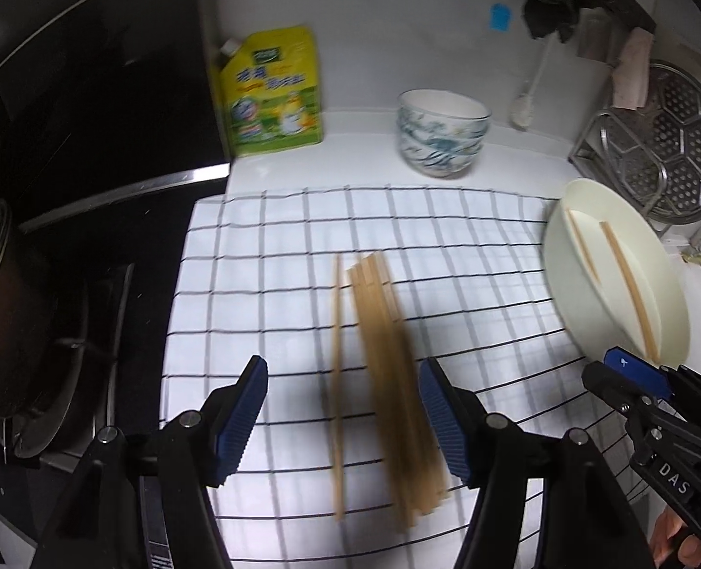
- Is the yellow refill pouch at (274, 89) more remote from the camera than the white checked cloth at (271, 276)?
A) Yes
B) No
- A) Yes
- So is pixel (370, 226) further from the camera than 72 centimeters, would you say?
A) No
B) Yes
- A) No
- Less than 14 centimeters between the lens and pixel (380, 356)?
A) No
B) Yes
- A) No
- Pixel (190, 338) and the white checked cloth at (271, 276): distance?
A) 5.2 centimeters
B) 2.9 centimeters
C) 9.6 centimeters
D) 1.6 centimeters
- C) 9.6 centimeters
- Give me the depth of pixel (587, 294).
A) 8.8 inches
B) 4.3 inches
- A) 8.8 inches
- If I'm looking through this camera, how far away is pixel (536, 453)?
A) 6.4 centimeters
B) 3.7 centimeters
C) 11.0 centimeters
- A) 6.4 centimeters
